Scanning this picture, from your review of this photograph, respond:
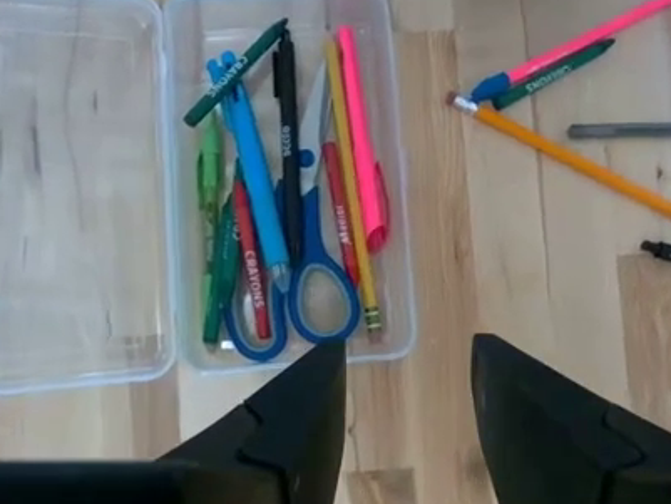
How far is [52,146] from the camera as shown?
1.082 feet

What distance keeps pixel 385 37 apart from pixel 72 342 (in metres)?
0.259

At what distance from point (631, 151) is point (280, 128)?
216 millimetres

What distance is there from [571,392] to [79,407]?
11.89 inches

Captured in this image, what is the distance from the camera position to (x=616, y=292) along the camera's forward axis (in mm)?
316

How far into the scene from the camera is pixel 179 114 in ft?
1.090

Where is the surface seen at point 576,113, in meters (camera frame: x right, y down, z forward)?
(0.150, -0.086, 0.331)

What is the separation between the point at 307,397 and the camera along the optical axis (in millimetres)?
76

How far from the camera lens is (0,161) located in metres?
0.329

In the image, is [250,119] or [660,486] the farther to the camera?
[250,119]

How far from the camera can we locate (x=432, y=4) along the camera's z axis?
1.118 feet

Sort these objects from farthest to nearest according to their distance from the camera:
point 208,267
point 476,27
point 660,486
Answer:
point 476,27
point 208,267
point 660,486

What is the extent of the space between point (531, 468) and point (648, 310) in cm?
28.7

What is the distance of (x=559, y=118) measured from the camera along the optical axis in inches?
13.01

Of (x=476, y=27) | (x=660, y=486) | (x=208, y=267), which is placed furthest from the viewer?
(x=476, y=27)

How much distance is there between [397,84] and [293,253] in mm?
124

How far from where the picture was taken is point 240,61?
316 mm

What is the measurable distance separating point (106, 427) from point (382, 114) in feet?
0.795

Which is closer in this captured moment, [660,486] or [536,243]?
[660,486]

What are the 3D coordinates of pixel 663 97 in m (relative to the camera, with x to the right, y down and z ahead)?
(0.207, -0.097, 0.332)

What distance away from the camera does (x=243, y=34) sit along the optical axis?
0.339m

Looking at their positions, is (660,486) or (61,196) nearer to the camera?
(660,486)

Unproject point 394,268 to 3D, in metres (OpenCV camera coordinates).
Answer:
(0.035, 0.010, 0.319)
